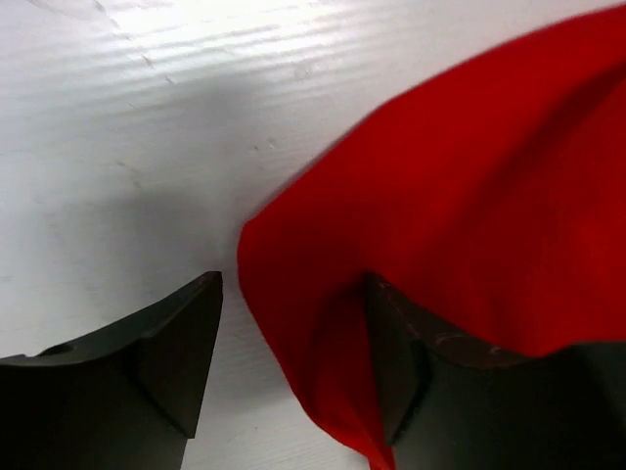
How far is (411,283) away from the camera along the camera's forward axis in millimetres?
161

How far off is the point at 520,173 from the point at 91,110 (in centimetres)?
15.9

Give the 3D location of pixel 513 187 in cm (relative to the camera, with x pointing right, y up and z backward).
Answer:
(8.5, 2.1, -15.6)

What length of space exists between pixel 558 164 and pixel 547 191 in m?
0.012

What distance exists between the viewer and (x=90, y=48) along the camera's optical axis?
11.4cm

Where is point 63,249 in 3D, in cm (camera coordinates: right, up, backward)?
(-8.5, -0.4, -13.3)

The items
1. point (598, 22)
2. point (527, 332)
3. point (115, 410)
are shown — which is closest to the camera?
point (115, 410)

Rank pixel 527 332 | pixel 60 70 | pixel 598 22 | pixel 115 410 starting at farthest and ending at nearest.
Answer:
1. pixel 527 332
2. pixel 598 22
3. pixel 60 70
4. pixel 115 410

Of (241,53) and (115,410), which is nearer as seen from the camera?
(115,410)

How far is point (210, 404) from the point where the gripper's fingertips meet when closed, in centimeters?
7.2

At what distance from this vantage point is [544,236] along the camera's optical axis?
0.542 feet

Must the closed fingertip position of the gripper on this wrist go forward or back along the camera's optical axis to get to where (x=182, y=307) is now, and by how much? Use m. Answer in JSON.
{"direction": "back", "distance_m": 0.045}

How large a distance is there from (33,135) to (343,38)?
0.342 feet

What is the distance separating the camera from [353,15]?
0.126 meters

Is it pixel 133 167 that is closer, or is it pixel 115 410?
pixel 115 410

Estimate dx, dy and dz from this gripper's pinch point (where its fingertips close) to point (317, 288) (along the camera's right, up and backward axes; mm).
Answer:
(10, -3, -2)

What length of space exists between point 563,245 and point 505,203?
0.038 m

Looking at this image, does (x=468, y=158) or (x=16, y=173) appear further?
(x=468, y=158)

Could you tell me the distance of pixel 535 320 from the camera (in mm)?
174

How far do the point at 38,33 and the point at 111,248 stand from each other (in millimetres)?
69

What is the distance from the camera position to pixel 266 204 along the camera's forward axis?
143 mm

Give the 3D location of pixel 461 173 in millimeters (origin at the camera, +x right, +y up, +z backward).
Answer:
(59, 25, -145)

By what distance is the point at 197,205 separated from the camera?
13.8 centimetres

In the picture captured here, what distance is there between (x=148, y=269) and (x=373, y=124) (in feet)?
0.321

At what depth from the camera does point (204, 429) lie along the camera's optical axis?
0.576 feet

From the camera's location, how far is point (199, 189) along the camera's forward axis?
136 millimetres

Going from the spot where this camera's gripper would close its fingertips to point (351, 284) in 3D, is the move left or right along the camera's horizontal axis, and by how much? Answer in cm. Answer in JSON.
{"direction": "right", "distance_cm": 2.4}
